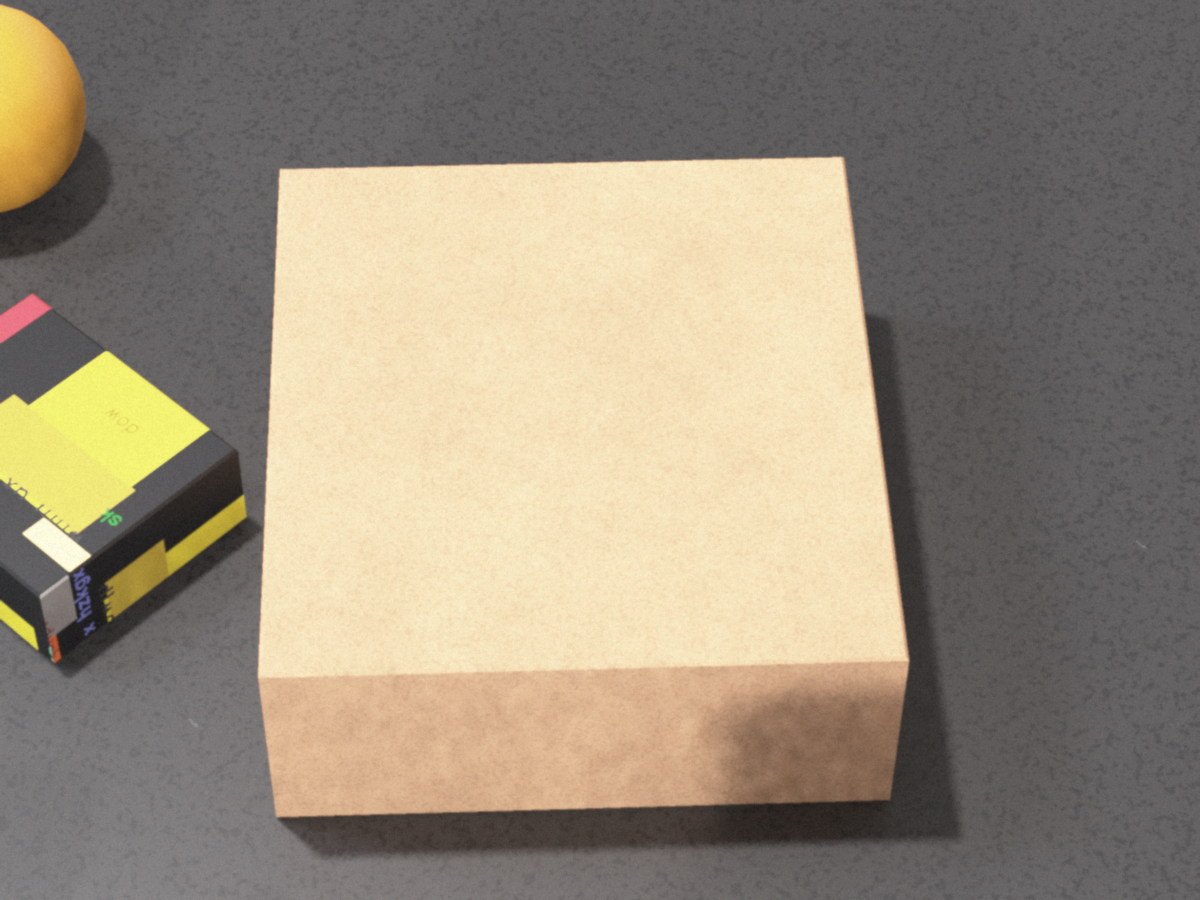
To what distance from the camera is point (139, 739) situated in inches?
30.82

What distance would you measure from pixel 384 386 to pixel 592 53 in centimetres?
20.9

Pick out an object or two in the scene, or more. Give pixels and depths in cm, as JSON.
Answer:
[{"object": "box", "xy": [575, 492], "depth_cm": 75.9}]

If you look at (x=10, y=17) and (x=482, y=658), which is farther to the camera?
(x=10, y=17)

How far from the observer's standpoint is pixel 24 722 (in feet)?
2.579

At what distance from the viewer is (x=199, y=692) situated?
79.3cm

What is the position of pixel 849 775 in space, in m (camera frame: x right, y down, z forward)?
(0.062, 0.081, 0.762)

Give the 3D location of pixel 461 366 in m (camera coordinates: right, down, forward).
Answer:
(-0.036, -0.021, 0.787)

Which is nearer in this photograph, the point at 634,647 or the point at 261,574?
the point at 634,647

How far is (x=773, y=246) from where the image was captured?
2.676 ft

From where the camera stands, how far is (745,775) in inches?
29.95

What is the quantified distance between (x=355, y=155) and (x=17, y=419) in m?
0.158

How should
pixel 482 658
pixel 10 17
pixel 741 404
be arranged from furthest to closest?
pixel 10 17, pixel 741 404, pixel 482 658

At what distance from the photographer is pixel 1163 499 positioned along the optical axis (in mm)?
837

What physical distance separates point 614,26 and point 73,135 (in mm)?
179

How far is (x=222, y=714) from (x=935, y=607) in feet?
0.621

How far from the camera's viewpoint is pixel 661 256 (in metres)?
0.813

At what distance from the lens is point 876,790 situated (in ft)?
2.519
